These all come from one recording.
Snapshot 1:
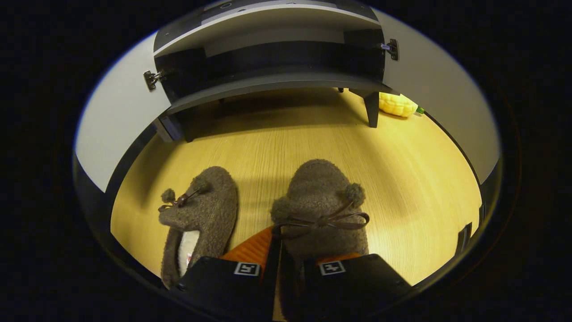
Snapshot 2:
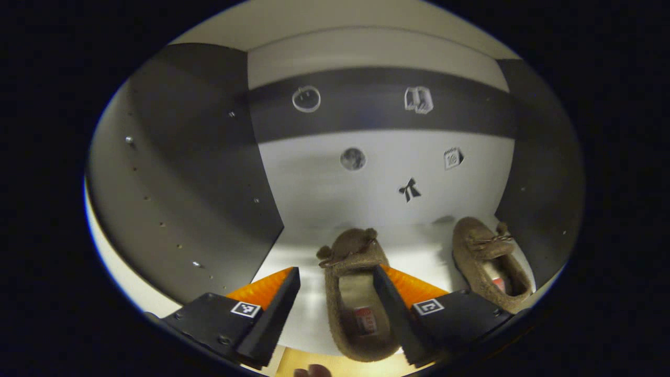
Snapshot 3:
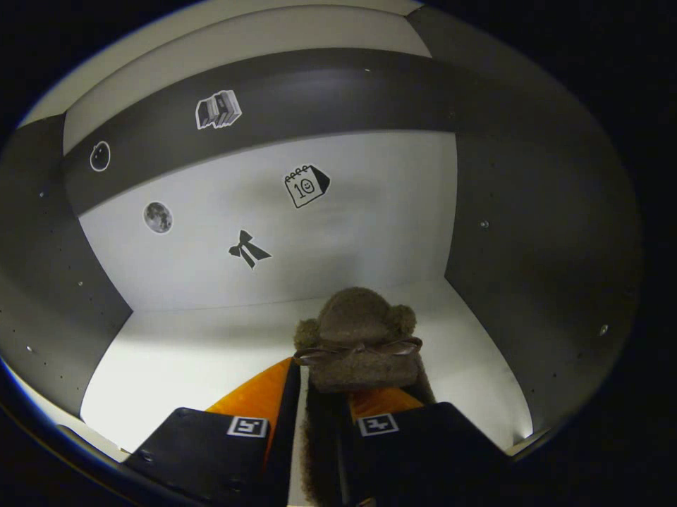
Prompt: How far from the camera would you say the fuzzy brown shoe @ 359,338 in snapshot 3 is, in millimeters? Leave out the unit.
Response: 122

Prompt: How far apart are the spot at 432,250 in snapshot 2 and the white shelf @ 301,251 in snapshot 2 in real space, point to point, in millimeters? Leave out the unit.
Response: 233

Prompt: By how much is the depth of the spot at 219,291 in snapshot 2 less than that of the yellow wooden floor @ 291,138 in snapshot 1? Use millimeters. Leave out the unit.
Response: 138

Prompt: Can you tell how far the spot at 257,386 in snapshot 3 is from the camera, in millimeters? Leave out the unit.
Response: 97

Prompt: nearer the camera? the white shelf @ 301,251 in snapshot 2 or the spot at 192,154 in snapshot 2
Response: spot at 192,154 in snapshot 2

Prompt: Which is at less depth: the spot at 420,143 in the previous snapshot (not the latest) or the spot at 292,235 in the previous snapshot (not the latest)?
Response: spot at 420,143 in the previous snapshot (not the latest)

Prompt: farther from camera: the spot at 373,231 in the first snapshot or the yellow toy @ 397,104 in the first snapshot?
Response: yellow toy @ 397,104 in the first snapshot

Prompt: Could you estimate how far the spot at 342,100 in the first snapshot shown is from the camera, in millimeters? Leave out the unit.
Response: 384

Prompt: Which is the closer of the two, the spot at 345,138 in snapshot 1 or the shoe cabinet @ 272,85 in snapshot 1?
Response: shoe cabinet @ 272,85 in snapshot 1

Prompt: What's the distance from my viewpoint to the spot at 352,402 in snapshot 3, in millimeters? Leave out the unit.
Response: 88

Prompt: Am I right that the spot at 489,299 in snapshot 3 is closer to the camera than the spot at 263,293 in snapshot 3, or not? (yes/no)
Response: yes

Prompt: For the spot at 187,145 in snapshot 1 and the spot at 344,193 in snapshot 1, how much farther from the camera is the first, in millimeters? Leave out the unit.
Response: 167

